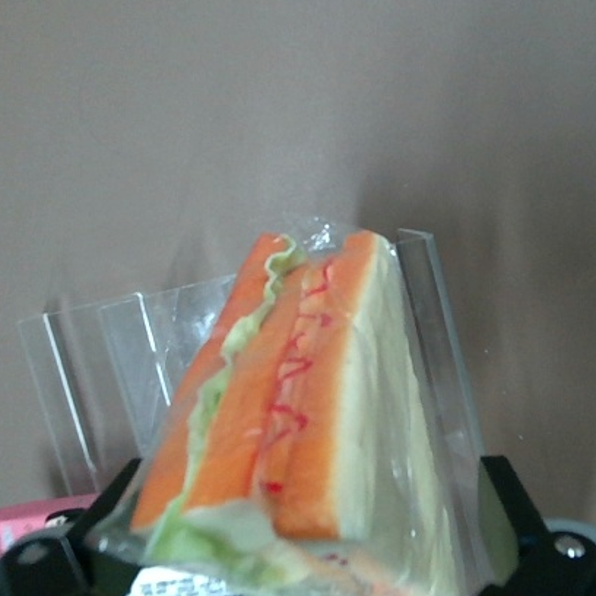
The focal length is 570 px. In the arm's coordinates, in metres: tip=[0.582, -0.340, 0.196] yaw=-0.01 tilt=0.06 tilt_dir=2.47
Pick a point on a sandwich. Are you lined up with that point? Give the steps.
Sandwich: at (289, 488)
Where the gripper would land: (324, 464)
Offset right in the picture ≈ -0.001 m
Offset up in the picture ≈ 0.016 m (measured in the arm's xy plane; from this camera angle, the point appears below the landing spot)
Picture right, in the arm's axes = (cos(yaw), sin(yaw)) = (cos(-0.01), sin(-0.01)) = (1.000, -0.010)
Picture up, in the arm's axes = (-sin(yaw), cos(yaw)) = (0.010, 1.000)
Move = offset right × picture right + offset up × picture up = -0.001 × (1.000, -0.010) + 0.016 × (0.010, 1.000) = (-0.001, 0.016) m
New position = tip + move = (0.582, -0.340) + (-0.001, 0.016) = (0.581, -0.324) m
Length of the move = √((-0.001)² + 0.016²) = 0.016 m
Lined up (within 0.02 m)? 0.016 < 0.02, so yes
